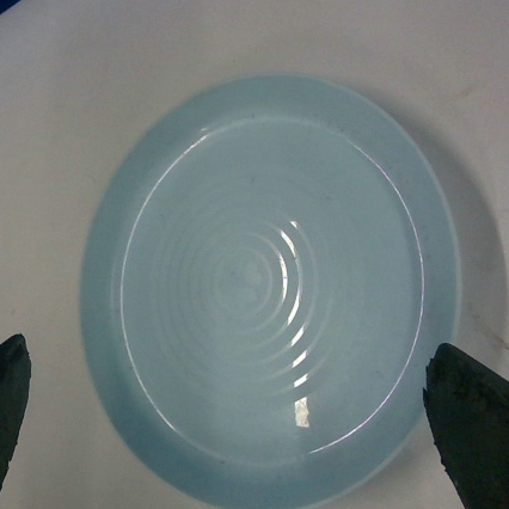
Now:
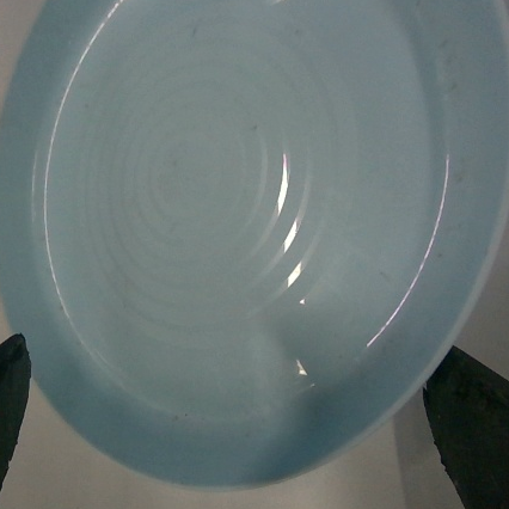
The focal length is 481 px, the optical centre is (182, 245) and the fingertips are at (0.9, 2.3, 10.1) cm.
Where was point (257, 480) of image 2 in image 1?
out of view
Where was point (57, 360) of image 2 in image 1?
[129, 408]
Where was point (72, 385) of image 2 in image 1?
[141, 430]
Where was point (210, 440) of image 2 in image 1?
[252, 479]
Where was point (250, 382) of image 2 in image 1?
[281, 439]
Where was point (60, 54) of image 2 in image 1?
[144, 174]
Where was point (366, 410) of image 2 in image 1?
[365, 466]
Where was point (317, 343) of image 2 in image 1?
[330, 416]
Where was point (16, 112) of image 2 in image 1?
[106, 214]
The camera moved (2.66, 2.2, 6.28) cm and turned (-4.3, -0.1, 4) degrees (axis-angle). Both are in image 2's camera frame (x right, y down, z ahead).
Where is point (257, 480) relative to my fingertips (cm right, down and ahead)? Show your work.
Match in image 1: out of view, so can't triangulate
Depth ≈ 11.9 cm
Right of the camera = (x − centre x) × depth ÷ focal length = (257 − 182) × 11.9 ÷ 481 = 1.9 cm
Down from the camera = (y − centre y) × depth ÷ focal length = (480 − 245) × 11.9 ÷ 481 = 5.8 cm
From the fingertips = (right, down, depth) − fingertips = (1.9, 5.8, 11.9) − (0.9, 2.3, 10.1) = (1.0, 3.5, 1.8) cm
Between the fingers? no
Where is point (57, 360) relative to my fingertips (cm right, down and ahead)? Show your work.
Match in image 1: (129, 408)
Lens distortion: small
Without the rotation = (129, 408) rotated by (4.3, 0.1, -4) degrees = (141, 372)
Parallax in x = 141 − 57 = 84 px
Pixels from centre = 141 − 182 = -41 px
Depth = (focal length × move right − pixels from centre × move ahead) ÷ parallax = (481 × 2.66 − (-41) × 6.28) ÷ 84 = (1279.46 − (-257.48)) ÷ 84 = 1536.94 ÷ 84 = 18.3 cm
Right of the camera = (x − centre x) × depth ÷ focal length = (57 − 182) × 18.3 ÷ 481 = -4.8 cm
Down from the camera = (y − centre y) × depth ÷ focal length = (360 − 245) × 18.3 ÷ 481 = 4.4 cm
From the fingertips = (right, down, depth) − fingertips = (-4.8, 4.4, 18.3) − (0.9, 2.3, 10.1) = (-5.7, 2.1, 8.2) cm
Between the fingers? no
